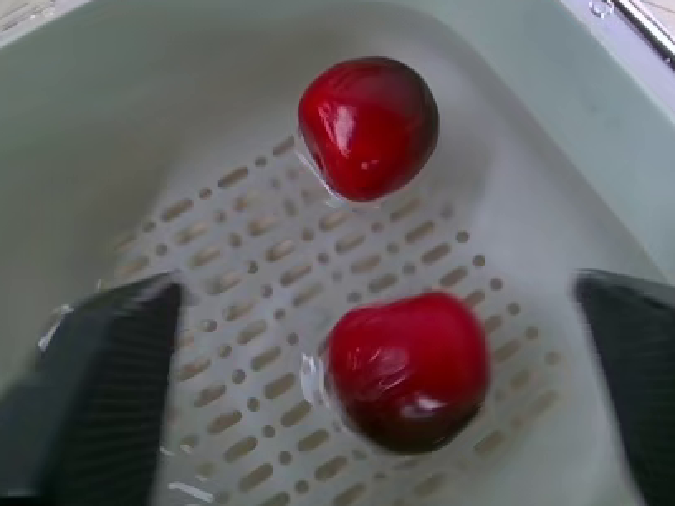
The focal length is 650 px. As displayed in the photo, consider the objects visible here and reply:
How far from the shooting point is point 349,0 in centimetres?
16.2

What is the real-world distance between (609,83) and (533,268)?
59 mm

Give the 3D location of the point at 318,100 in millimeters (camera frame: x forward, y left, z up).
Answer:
(153, 5, 36)

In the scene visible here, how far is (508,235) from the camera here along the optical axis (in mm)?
177

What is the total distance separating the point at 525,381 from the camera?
0.166 metres

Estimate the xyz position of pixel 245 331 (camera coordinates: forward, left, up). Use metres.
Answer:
(0.170, 0.024, -0.021)

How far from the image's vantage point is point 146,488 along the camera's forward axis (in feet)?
0.279

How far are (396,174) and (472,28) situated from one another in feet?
0.135

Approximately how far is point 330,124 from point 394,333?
0.051 metres

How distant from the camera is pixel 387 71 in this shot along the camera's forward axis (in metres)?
0.152

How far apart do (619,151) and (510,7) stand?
0.040 m

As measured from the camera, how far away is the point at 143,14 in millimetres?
138

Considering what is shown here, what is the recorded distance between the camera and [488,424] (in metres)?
0.163

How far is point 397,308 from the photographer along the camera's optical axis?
151mm

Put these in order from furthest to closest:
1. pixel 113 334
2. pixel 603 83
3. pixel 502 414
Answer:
pixel 502 414
pixel 603 83
pixel 113 334

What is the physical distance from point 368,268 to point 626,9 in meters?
0.087

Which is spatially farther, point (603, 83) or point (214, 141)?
point (214, 141)

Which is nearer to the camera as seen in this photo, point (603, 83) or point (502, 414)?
point (603, 83)

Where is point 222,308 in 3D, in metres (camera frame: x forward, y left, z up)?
(0.172, 0.031, -0.015)

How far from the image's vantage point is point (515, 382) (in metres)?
0.166

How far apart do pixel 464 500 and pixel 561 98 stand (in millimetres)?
98

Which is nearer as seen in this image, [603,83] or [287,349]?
[603,83]

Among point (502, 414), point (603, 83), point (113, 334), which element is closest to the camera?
point (113, 334)
